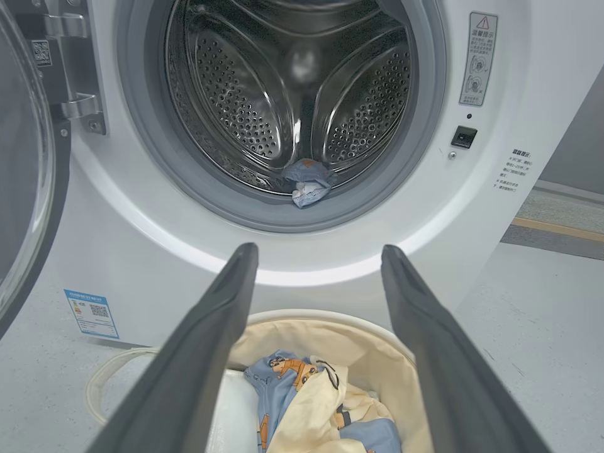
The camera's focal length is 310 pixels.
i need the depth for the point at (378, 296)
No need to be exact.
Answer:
Roughly 44 cm
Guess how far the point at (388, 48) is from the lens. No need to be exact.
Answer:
Roughly 53 cm
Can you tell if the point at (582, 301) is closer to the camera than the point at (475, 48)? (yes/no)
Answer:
No
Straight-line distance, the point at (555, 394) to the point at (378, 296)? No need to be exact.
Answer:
Roughly 55 cm
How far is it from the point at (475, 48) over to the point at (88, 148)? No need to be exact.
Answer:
Roughly 43 cm
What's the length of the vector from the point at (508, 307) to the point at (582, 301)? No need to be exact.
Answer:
Roughly 32 cm
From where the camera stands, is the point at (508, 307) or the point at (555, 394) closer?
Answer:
The point at (555, 394)
